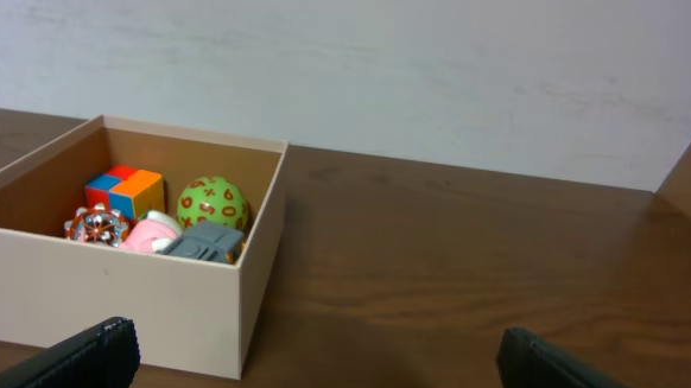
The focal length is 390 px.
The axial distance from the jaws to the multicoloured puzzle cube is 24.9 cm.
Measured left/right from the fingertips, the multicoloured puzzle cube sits 17.1 cm to the left.
